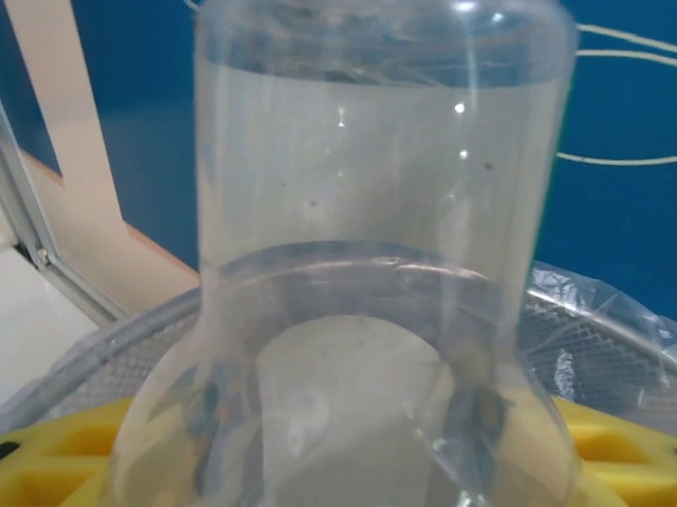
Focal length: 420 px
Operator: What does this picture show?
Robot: A clear, bottle-like plastic object is seen close up between yellow gripper parts, above a mesh bin lined with a clear plastic bag, with a blue surface behind.
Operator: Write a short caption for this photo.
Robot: A clear plastic object held over a lined mesh bin.
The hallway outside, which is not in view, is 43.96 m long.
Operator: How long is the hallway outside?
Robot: The hallway outside is 43.96 m long.
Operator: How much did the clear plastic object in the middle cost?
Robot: Can't tell from the photo.
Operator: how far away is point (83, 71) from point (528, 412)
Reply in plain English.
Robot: Taking depth into account, point (528, 412) and point (83, 71) are 15.1 inches apart.
